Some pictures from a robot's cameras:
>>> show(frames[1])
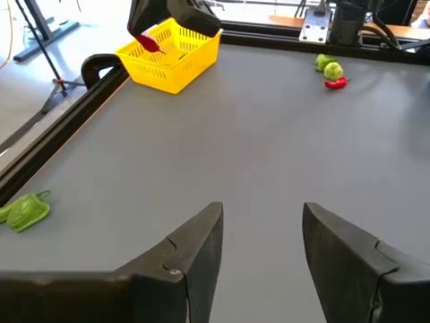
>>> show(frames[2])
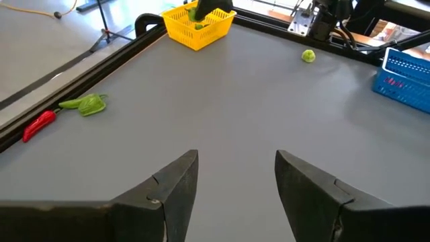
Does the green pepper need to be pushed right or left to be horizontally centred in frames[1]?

right

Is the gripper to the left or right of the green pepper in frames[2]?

right

